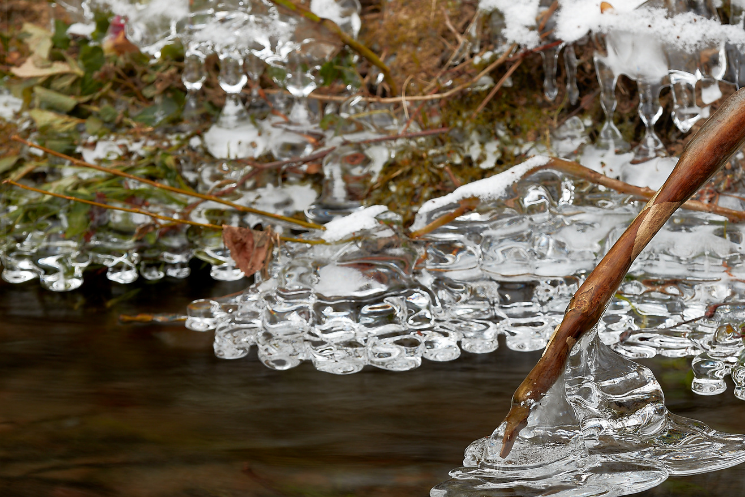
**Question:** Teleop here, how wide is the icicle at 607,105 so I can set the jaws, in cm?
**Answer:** 1.1

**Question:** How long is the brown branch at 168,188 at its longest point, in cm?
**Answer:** 20.1

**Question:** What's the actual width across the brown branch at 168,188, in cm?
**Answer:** 0.3

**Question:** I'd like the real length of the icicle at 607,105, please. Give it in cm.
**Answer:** 7.8

